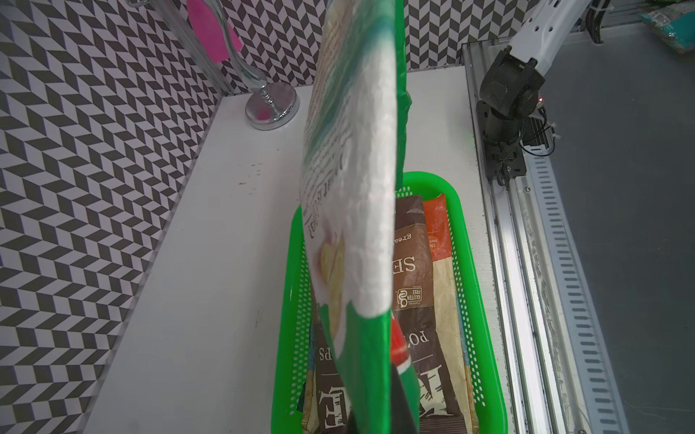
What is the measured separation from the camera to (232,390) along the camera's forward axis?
40.6 cm

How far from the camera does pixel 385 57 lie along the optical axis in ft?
0.219

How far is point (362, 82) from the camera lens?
7.0cm

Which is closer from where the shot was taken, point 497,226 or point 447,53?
point 497,226

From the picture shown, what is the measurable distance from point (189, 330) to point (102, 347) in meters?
0.166

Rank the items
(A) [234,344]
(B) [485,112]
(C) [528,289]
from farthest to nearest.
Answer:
(B) [485,112] > (A) [234,344] > (C) [528,289]

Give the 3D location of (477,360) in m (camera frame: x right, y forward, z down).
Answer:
(0.129, 0.290, 0.142)

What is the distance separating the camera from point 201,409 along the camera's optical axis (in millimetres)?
404

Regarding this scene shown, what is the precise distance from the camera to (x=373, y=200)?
0.201 feet

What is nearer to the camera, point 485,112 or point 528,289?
point 528,289

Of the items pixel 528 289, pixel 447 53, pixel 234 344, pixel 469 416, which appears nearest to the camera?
pixel 469 416

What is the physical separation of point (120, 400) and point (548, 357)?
28.43 inches

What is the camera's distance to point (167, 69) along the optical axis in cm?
59.3

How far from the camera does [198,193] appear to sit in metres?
0.602

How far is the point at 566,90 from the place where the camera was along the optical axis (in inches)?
20.57

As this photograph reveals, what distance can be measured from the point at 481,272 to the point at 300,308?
0.966 feet

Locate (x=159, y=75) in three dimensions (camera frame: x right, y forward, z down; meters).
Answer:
(-0.494, 0.576, -0.349)

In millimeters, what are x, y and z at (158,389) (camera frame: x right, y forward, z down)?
(-376, 433, 261)

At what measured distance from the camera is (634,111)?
47.3cm

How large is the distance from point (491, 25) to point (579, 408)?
28.66 inches

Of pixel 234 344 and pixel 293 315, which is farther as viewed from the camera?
pixel 234 344

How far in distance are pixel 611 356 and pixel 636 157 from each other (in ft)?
1.111

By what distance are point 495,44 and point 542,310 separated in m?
0.600
